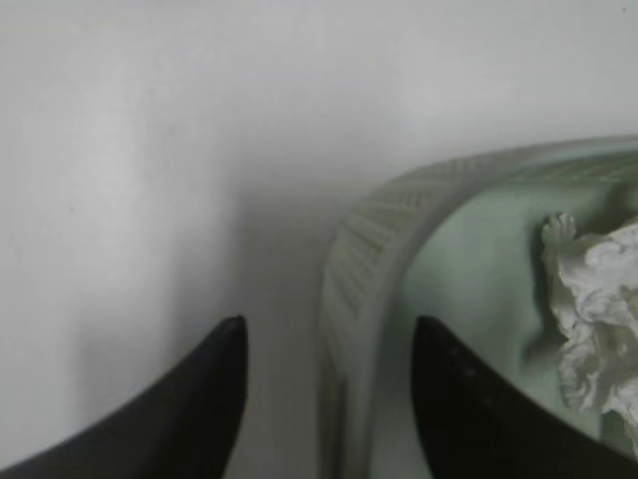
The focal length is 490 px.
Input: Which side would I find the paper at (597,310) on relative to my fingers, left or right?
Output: That's right.
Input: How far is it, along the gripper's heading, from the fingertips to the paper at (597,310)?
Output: Around 40 mm forward.
